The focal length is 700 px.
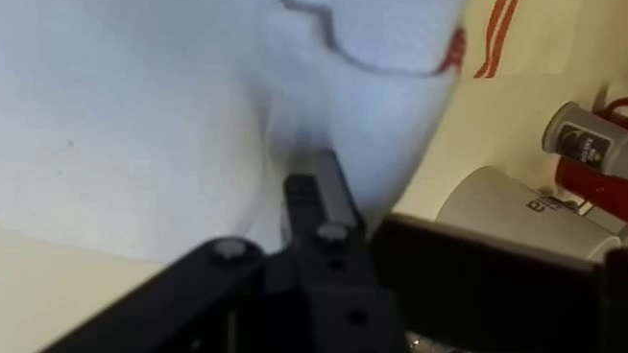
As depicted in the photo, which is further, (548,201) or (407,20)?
(548,201)

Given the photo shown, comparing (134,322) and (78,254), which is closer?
(134,322)

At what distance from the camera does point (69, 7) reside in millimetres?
189

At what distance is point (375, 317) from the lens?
10.2 centimetres

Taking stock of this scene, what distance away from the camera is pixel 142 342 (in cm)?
9.7

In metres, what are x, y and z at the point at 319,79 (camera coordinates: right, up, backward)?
(0.001, 0.022, -0.160)

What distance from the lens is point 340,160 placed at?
16.2cm

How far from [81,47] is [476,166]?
0.389 meters

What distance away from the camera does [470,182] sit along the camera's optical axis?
20.97 inches

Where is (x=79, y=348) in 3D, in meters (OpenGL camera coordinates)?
(-0.032, -0.024, -0.095)

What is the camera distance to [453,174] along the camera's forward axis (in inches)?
20.24

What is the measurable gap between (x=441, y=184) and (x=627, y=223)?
220 millimetres

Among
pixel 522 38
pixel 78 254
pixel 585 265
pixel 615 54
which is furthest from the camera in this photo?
pixel 615 54

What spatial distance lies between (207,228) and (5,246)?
9.5 cm

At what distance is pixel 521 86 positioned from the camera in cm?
52.3

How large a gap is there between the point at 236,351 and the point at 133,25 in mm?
104

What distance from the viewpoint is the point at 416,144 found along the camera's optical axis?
15.7 centimetres
